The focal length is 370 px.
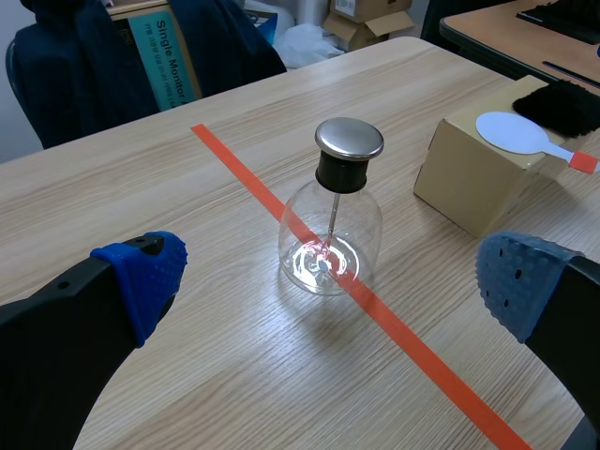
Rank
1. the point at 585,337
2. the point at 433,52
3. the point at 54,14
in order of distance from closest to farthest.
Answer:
the point at 585,337 → the point at 54,14 → the point at 433,52

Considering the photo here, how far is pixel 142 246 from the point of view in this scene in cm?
9.3

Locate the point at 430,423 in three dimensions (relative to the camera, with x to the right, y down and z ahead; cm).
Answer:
(9.8, 14.6, 28.1)

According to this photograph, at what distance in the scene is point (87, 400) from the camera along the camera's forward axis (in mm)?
78

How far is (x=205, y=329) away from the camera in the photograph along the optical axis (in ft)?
1.06

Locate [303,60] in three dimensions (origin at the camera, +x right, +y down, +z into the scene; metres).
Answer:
(-0.001, -0.932, 1.982)

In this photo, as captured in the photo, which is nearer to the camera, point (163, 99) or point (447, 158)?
point (447, 158)

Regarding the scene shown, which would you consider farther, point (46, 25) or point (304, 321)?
point (46, 25)

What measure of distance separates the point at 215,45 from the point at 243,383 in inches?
20.83

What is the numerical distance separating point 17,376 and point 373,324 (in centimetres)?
29.9

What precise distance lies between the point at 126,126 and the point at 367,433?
19.22 inches

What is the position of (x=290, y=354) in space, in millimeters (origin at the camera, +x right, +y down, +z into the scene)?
(-11, 103, 311)

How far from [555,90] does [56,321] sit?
0.47 m

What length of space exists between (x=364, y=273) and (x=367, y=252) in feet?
0.11

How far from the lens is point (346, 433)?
27.4 cm

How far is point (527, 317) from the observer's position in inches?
3.60

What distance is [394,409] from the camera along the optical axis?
286 mm

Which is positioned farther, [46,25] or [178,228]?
[46,25]

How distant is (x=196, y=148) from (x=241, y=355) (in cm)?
29.4

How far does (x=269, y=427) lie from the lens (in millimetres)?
274

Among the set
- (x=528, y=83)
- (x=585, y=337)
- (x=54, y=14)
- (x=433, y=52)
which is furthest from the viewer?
(x=433, y=52)

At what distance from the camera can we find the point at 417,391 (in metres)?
0.30

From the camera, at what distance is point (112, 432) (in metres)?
0.27
